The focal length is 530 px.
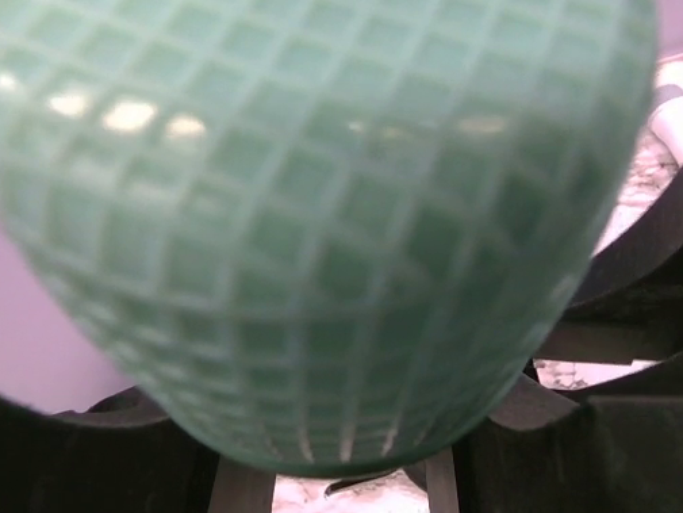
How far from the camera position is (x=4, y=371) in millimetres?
476

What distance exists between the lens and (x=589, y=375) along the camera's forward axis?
454 millimetres

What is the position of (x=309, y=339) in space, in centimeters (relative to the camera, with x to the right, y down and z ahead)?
(-0.3, 0.8, 5.0)

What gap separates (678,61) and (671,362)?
62.4 centimetres

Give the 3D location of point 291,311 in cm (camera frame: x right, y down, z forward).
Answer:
(-0.4, 0.5, 4.8)

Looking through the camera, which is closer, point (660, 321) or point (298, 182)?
point (298, 182)

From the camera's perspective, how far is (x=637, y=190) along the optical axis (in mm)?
524

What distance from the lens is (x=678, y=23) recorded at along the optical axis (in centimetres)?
56.2

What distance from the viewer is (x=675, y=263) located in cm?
11.8

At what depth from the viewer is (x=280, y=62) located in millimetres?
44

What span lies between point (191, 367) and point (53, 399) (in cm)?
54.1

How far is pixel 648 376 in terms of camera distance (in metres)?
0.122

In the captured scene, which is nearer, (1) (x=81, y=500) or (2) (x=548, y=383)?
(1) (x=81, y=500)

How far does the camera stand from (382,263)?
0.152 feet

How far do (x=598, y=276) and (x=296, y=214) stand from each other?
130 mm

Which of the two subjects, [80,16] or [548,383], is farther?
[548,383]

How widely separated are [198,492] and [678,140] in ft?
1.910
